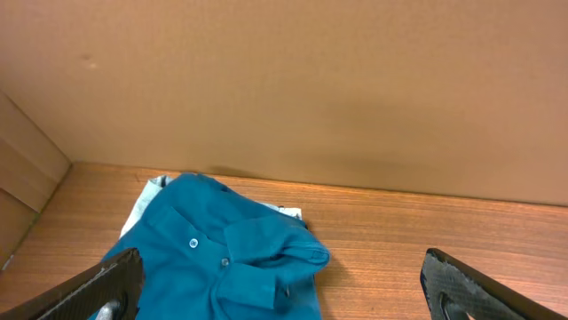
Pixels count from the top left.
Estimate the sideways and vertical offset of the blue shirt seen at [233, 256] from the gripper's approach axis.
Left: 6.0 centimeters, down: 18.2 centimeters
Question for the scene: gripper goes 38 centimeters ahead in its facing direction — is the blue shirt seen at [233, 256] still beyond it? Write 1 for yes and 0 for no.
0
